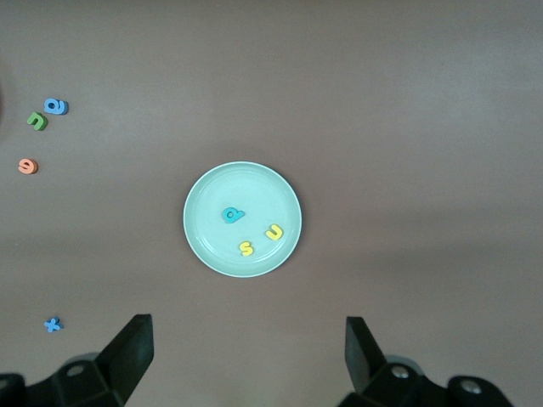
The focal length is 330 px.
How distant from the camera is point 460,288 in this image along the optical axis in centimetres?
58.8

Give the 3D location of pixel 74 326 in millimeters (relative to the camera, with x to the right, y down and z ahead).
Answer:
(-375, 235, 622)

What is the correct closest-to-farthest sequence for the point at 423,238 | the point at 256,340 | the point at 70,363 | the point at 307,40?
the point at 70,363 < the point at 307,40 < the point at 423,238 < the point at 256,340

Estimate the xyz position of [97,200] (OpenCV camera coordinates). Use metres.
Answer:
(-0.308, -0.005, 0.580)

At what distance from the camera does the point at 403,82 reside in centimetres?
53.4

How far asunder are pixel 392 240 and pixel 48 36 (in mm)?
669

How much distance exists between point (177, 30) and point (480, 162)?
550 mm

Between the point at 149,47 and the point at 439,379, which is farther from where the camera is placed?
the point at 439,379

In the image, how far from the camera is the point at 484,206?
56.3 centimetres

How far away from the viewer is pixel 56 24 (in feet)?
1.749

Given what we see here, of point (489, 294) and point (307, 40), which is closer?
point (307, 40)

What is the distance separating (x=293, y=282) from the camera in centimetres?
59.5

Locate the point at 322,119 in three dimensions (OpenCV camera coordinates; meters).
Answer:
(0.085, -0.140, 0.546)

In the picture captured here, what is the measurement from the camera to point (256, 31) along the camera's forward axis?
527 mm

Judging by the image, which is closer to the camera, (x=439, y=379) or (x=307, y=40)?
(x=307, y=40)

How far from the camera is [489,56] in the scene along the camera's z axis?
0.523 meters

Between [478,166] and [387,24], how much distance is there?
28.0cm

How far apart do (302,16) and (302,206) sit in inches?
12.09

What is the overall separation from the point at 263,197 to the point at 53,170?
369 mm

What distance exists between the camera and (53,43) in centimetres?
53.8

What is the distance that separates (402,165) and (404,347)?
0.340 meters

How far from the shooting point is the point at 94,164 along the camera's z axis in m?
0.569

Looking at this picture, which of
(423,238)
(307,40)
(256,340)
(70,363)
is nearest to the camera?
(70,363)
